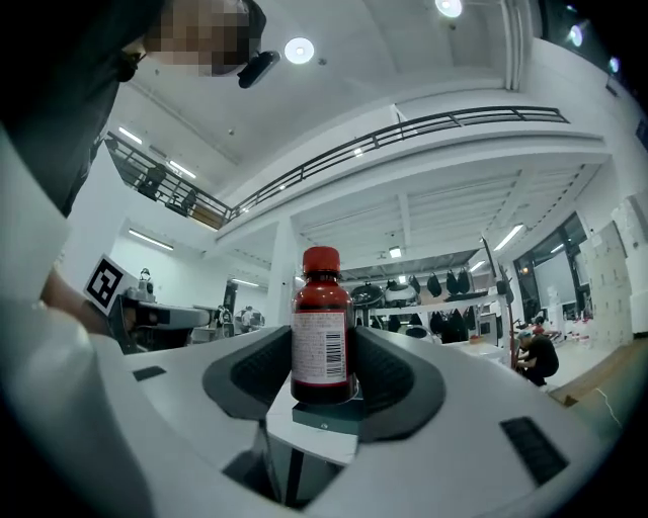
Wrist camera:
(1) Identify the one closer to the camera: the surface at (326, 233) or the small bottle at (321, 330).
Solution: Looks like the small bottle at (321, 330).
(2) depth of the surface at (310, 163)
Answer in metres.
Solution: Around 2.56 metres.
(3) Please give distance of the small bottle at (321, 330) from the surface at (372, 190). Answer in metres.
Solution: roughly 1.74 metres
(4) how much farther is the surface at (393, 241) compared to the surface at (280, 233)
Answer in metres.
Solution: 1.13 metres behind.
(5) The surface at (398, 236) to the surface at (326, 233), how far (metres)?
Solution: It comes to 1.46 metres.
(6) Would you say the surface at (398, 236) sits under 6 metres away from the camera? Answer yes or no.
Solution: Yes
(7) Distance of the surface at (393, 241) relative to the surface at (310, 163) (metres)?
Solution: The distance is about 2.28 metres.
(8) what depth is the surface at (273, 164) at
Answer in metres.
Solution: Roughly 3.78 metres.
